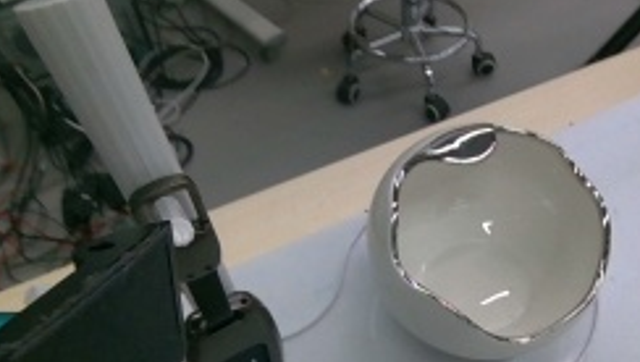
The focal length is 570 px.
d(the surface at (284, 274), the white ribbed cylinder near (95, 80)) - 24 centimeters
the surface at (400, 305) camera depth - 30 centimeters
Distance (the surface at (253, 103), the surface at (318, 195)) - 111 centimeters
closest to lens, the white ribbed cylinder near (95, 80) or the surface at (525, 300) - the white ribbed cylinder near (95, 80)
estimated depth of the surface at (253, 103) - 154 centimeters
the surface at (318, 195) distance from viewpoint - 47 centimeters
